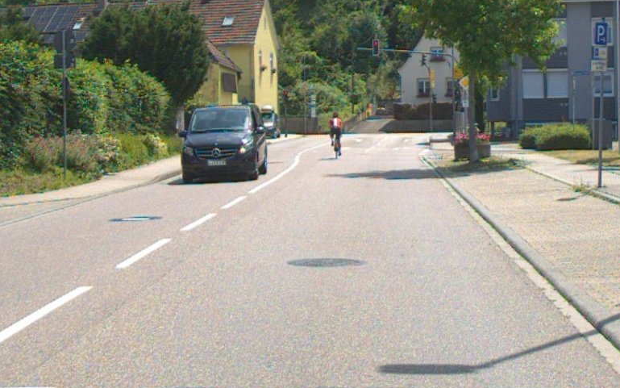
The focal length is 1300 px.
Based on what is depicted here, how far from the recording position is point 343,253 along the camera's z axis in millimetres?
14760

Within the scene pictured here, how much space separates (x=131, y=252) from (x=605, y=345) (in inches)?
292

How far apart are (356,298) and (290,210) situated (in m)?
10.3

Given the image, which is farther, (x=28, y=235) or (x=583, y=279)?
(x=28, y=235)

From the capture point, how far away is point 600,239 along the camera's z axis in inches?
603

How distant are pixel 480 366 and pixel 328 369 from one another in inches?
40.1

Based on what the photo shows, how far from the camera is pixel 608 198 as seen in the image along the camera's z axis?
853 inches

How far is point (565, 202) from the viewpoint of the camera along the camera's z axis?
21953mm

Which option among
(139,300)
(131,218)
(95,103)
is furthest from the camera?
(95,103)

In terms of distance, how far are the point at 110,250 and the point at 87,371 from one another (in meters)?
7.61

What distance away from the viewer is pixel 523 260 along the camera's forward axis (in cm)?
1419

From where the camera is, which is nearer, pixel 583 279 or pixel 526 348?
pixel 526 348

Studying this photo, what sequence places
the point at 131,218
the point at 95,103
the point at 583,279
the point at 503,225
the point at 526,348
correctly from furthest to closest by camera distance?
the point at 95,103, the point at 131,218, the point at 503,225, the point at 583,279, the point at 526,348

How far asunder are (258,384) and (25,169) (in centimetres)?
2506

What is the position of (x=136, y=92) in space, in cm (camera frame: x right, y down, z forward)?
(-625, -353, 4760)

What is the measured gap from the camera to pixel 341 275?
41.8ft

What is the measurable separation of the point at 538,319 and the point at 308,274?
11.1 feet

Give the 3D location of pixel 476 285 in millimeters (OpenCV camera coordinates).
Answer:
(1543, 813, 12057)

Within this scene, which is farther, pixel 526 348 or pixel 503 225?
pixel 503 225

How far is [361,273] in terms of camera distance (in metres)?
12.9

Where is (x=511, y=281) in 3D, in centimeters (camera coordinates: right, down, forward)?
(191, 80, 1230)

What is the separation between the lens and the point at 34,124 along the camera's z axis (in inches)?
1333

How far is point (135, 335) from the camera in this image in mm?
9200
